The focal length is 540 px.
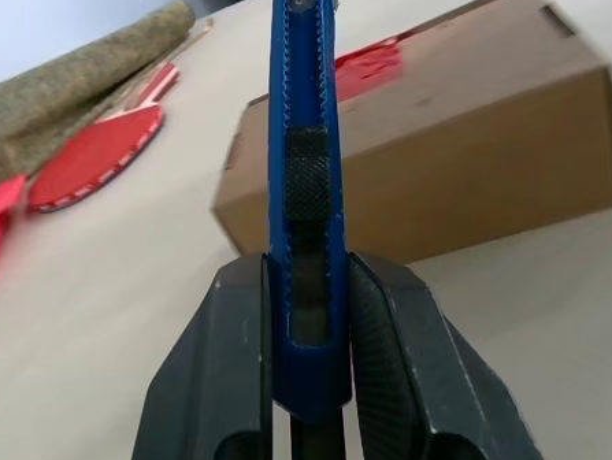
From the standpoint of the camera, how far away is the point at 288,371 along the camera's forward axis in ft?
0.28

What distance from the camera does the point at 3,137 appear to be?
1.884ft

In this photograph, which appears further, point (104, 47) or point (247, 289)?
point (104, 47)

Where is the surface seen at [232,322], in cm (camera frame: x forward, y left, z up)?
(7.1, 1.0, -1.2)

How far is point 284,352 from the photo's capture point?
3.36 inches

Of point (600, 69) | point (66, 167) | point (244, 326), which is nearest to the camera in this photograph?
point (244, 326)

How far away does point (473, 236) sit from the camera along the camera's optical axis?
0.21 metres

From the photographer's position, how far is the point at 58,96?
2.039 feet

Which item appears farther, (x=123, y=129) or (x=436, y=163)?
(x=123, y=129)

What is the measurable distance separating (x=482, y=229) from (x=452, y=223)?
12mm

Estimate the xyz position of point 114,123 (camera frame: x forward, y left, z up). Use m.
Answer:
(0.585, 0.213, 0.118)

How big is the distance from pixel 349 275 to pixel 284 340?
16 millimetres

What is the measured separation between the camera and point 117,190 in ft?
1.60

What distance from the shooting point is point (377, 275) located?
83 mm

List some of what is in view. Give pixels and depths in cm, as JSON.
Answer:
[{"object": "box", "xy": [436, 145], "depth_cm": 19.4}, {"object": "red tape", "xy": [368, 62], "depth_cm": 26.3}, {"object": "blue cutter", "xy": [306, 169], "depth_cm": 10.0}]

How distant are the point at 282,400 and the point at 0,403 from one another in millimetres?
291

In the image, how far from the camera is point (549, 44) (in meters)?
0.20

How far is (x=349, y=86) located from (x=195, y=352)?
205mm
